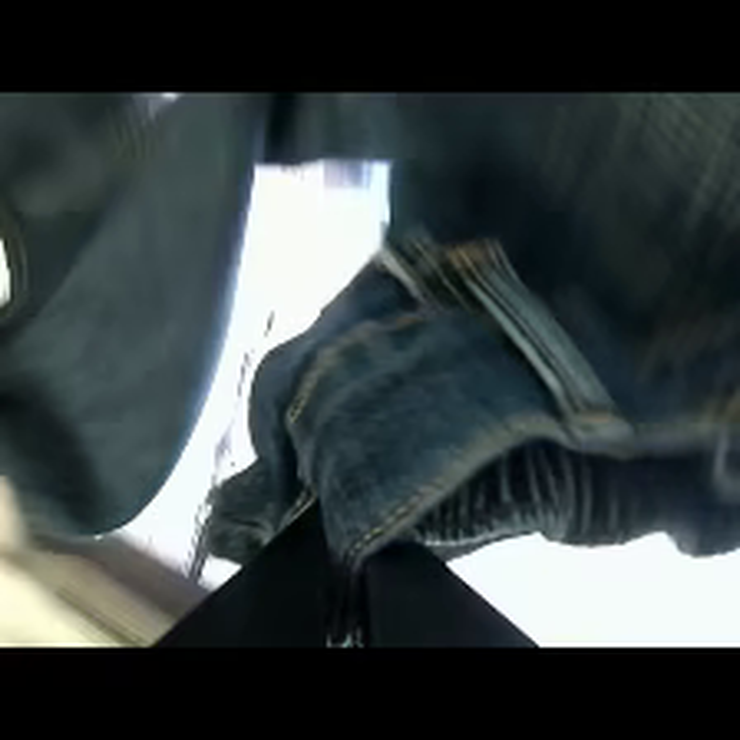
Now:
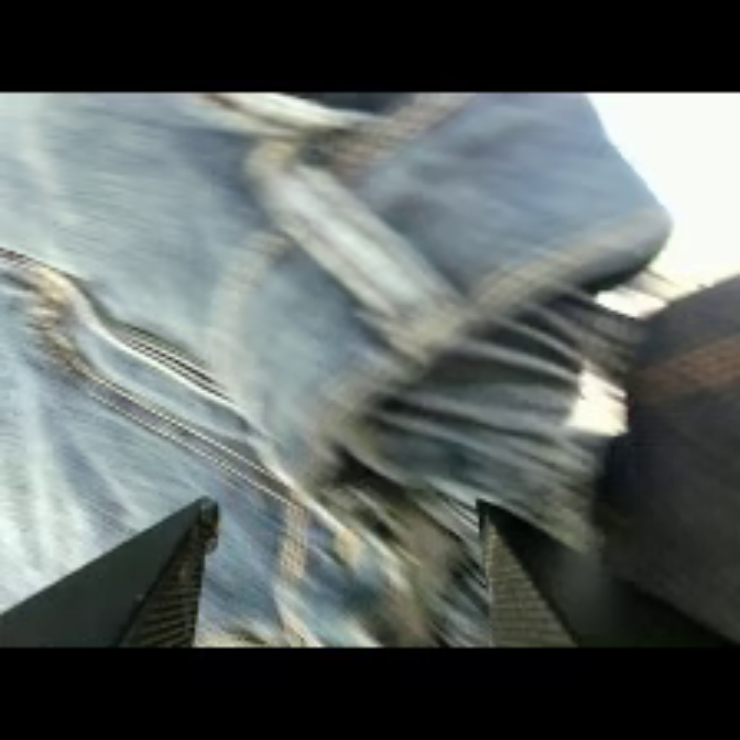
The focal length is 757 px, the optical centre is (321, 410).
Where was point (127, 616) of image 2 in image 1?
on the gripper
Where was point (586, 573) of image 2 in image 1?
on the gripper
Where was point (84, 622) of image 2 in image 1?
on the gripper
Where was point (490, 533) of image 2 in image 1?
on the gripper
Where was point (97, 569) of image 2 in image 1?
on the gripper
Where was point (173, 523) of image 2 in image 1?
on the gripper
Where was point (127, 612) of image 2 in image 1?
on the gripper
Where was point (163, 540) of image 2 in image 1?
on the gripper
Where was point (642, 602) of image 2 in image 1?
on the gripper
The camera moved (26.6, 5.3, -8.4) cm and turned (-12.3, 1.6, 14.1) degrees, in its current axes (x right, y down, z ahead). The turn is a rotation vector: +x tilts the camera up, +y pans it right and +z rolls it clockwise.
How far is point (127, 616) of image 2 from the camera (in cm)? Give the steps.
Match in image 1: it moves with the camera, so can't triangulate
Estimated depth ≈ 11.9 cm
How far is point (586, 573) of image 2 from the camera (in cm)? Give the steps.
Match in image 1: it moves with the camera, so can't triangulate
Estimated depth ≈ 11.7 cm
